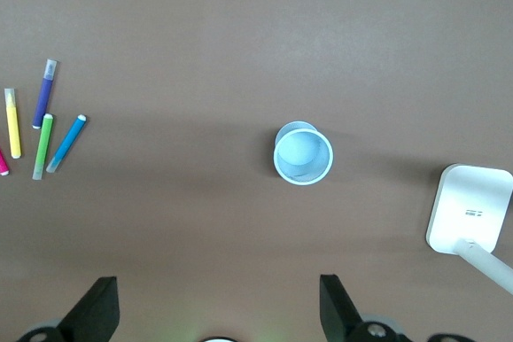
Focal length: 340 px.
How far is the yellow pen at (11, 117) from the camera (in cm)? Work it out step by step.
Real size ~ 12.8 cm
Opposite edges: (9, 89), (16, 158)
Size in pixels = sqrt((16 - 9)**2 + (158 - 89)**2) = 69 px
Distance = focal length * real size / size in pixels = 340 * 12.8 / 69 = 63.1 cm
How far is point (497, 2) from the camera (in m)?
0.54
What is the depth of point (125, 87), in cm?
61.7
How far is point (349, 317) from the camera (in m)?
0.11
